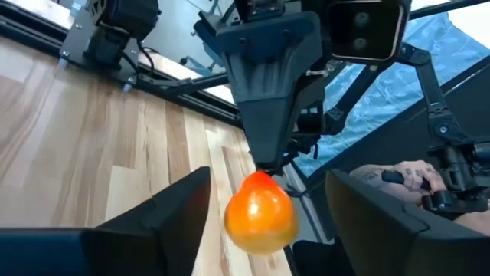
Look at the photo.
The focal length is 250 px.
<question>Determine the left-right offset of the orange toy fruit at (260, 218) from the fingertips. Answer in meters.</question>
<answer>left by 0.004</answer>
